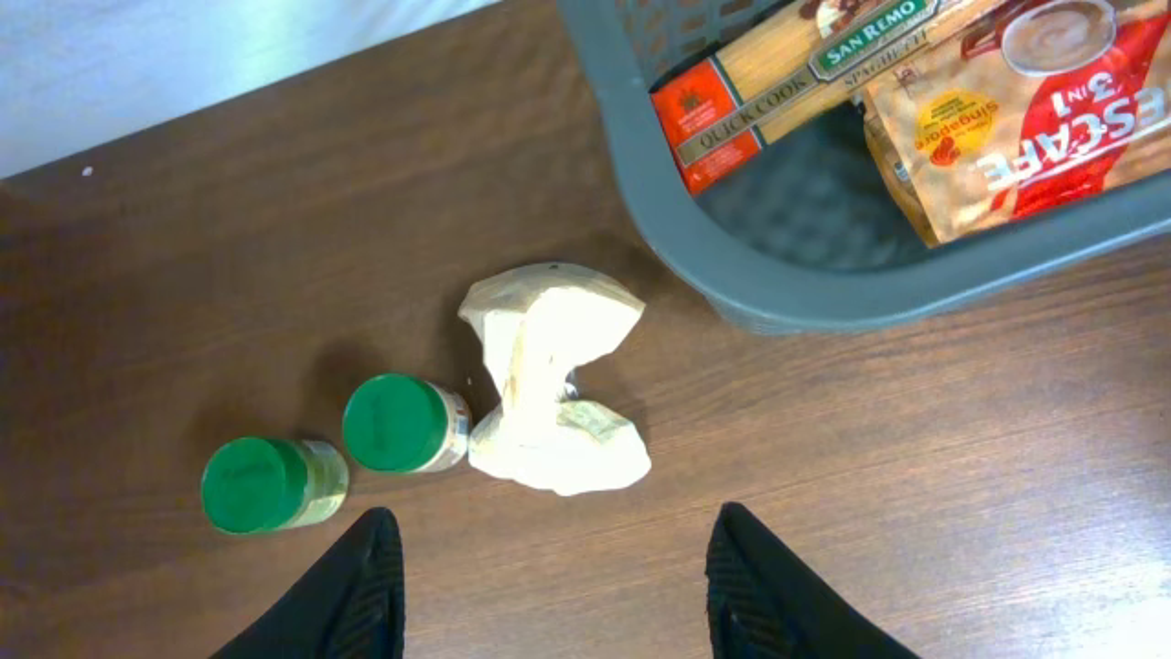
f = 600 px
Exceeds 0.03 meters in width: the container at (275, 478)?
a. Yes
b. No
Answer: a.
Along the viewing direction, how far away is the container at (275, 478)?
a. 0.401 meters
b. 0.241 meters
Answer: a.
